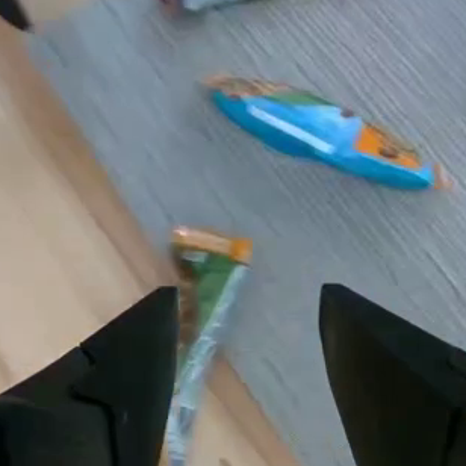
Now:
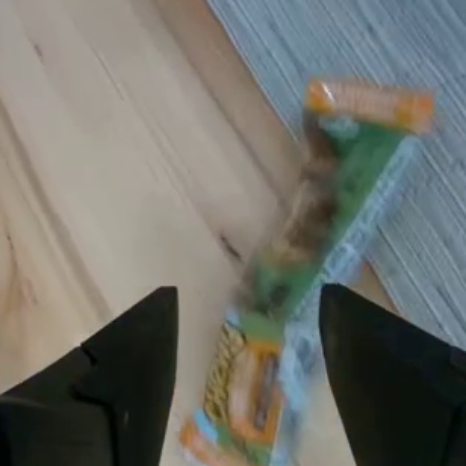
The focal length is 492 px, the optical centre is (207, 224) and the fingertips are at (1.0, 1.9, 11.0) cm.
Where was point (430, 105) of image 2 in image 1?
[251, 247]
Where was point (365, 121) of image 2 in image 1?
[210, 255]
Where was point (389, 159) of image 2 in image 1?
[228, 280]
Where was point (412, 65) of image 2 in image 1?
[242, 222]
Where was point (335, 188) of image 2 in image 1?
[195, 300]
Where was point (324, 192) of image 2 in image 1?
[189, 303]
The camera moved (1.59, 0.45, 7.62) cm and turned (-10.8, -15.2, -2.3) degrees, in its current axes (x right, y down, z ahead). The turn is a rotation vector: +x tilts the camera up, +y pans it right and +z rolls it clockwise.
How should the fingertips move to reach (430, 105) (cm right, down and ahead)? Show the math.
Match in image 1: (251, 247)
Lens distortion: small
With the camera's turn undone = (251, 247) rotated by (10.8, 15.2, 2.3) degrees = (391, 156)
Shift in y = 156 - 105 = 51 px
Pixels from centre = 156 - 224 = -68 px
Depth = (focal length * move down - pixels from centre * move ahead) / shift = (492 * 0.45 - (-68) * 7.62) / 51 = (221.4 - (-518.16)) / 51 = 739.56 / 51 = 14.5 cm
Right of the camera = (x - centre x) * depth / focal length = (430 - 207) * 14.5 / 492 = 6.6 cm
Down from the camera = (y - centre y) * depth / focal length = (105 - 224) * 14.5 / 492 = -3.5 cm
From the fingertips = (right, down, depth) - fingertips = (6.6, -3.5, 14.5) - (1.0, 1.9, 11.0) = (5.6, -5.4, 3.5) cm
Would the fingertips close on that exact spot? no
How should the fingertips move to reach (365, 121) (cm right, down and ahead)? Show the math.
Match in image 1: (210, 255)
Lens distortion: small
With the camera's turn undone = (210, 255) rotated by (10.8, 15.2, 2.3) degrees = (345, 164)
Shift in y = 164 - 121 = 43 px
Pixels from centre = 164 - 224 = -60 px
Depth = (focal length * move down - pixels from centre * move ahead) / shift = (492 * 0.45 - (-60) * 7.62) / 43 = (221.4 - (-457.2)) / 43 = 678.6 / 43 = 15.8 cm
Right of the camera = (x - centre x) * depth / focal length = (365 - 207) * 15.8 / 492 = 5.1 cm
Down from the camera = (y - centre y) * depth / focal length = (121 - 224) * 15.8 / 492 = -3.3 cm
From the fingertips = (right, down, depth) - fingertips = (5.1, -3.3, 15.8) - (1.0, 1.9, 11.0) = (4.1, -5.2, 4.8) cm
Would the fingertips close on that exact spot? no
